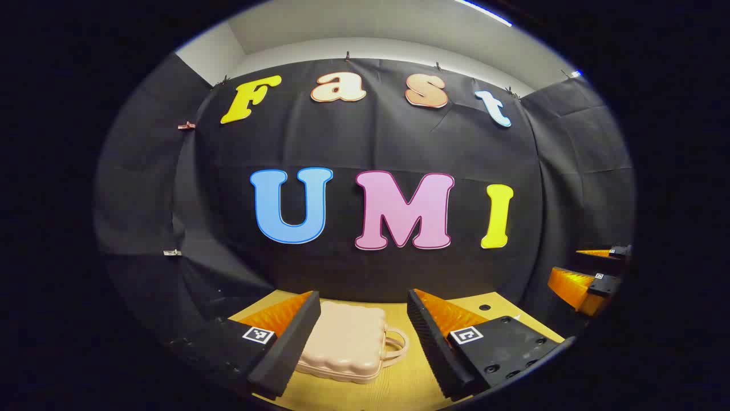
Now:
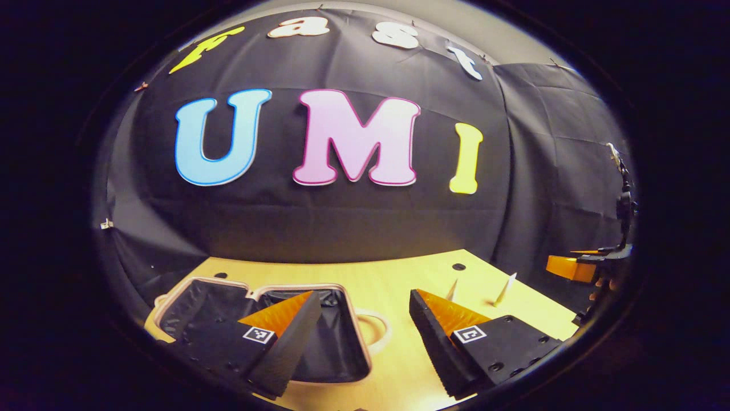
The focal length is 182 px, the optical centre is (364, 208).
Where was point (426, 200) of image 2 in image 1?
[460, 254]
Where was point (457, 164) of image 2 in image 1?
[488, 223]
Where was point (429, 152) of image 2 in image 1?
[460, 216]
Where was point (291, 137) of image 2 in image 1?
[354, 212]
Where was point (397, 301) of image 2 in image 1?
hidden
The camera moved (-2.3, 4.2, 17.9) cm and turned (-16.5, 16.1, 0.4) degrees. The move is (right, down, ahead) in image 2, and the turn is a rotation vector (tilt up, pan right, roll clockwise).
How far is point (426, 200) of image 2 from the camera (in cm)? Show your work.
Match in image 1: (460, 254)
Lens distortion: too large to triangulate
Depth ≈ 58.8 cm
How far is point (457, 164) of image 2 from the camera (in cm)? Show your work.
Match in image 1: (488, 223)
Lens distortion: too large to triangulate
Depth ≈ 58.8 cm
